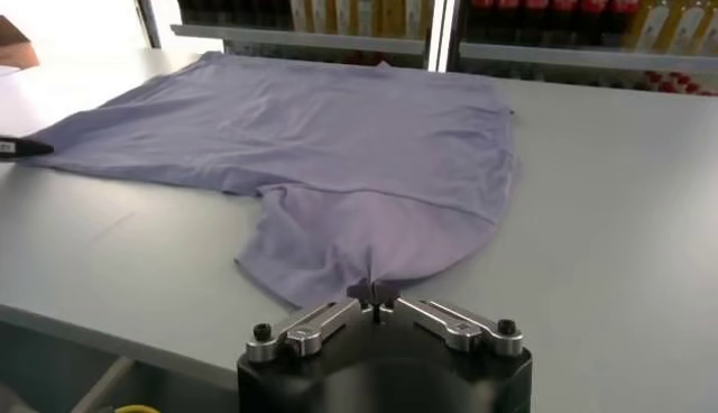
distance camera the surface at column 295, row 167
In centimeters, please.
approx. 37.9 centimeters

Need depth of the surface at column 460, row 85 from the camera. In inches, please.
approx. 23.0 inches

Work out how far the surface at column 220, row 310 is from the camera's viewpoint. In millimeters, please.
approx. 253 millimeters

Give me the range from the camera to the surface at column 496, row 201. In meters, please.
approx. 0.344 meters

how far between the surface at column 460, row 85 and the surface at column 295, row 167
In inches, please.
approx. 13.4 inches

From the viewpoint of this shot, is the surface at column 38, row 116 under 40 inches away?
yep

